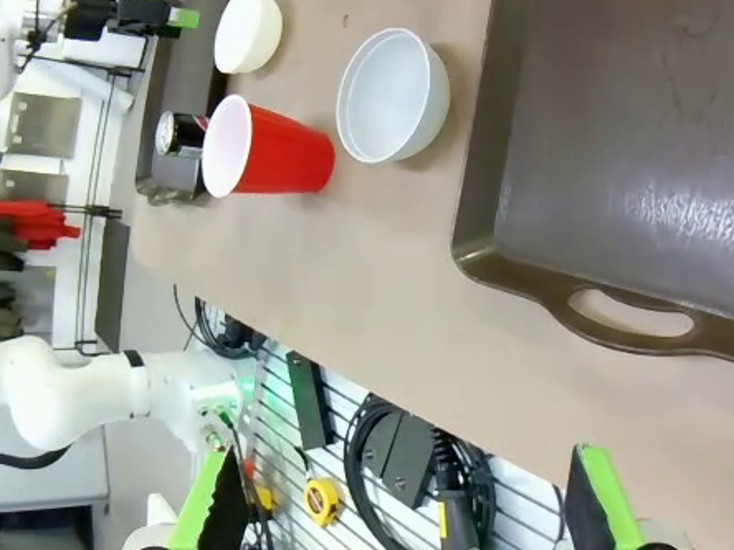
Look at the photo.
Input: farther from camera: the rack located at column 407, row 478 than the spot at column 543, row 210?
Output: yep
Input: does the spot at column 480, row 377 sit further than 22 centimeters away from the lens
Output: yep
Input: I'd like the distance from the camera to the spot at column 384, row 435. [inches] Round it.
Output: Approximately 29 inches.
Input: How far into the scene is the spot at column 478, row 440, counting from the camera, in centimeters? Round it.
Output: 44 centimeters.
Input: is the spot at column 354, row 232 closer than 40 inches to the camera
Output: yep
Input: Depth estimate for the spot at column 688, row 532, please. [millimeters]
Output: Roughly 304 millimeters.
